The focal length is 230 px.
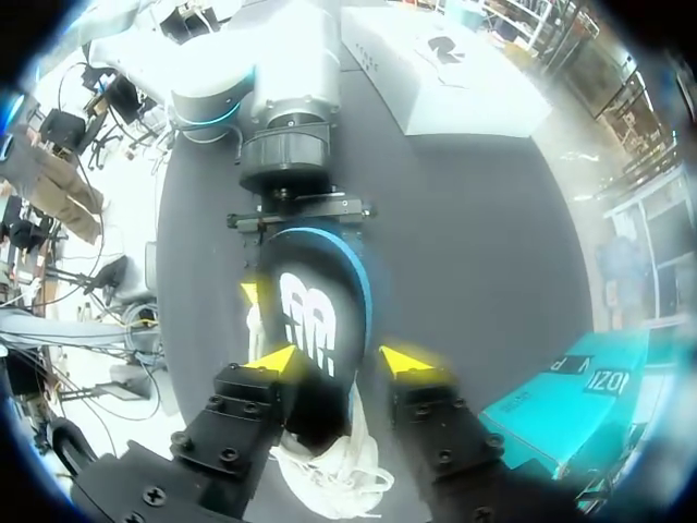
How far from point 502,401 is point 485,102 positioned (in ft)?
1.32

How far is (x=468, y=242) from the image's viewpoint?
0.25 metres

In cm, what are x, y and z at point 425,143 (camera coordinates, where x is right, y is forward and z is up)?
(12.0, 28.0, 17.2)

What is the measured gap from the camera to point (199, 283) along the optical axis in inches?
9.77

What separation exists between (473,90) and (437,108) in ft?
0.20

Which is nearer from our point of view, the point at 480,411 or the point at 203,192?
the point at 480,411

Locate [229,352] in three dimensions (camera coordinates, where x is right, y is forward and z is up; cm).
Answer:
(-13.0, 23.2, -10.3)

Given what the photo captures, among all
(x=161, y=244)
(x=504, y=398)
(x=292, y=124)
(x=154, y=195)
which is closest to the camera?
(x=292, y=124)

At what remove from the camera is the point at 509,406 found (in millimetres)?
182

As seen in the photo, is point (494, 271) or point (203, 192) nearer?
point (494, 271)

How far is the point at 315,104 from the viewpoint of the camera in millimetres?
175

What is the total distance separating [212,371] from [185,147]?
14.13 inches

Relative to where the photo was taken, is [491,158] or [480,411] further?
[491,158]

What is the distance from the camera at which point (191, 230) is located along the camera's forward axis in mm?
262

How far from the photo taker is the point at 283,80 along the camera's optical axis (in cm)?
16.0

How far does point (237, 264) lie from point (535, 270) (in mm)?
399

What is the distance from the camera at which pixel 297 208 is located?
0.656 feet

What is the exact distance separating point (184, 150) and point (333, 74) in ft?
0.94

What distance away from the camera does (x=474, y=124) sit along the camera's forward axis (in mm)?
262

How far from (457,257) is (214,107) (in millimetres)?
349

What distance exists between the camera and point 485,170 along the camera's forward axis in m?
0.27

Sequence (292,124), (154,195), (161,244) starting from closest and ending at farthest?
(292,124), (161,244), (154,195)

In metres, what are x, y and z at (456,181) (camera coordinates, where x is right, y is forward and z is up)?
(0.156, 0.268, 0.111)
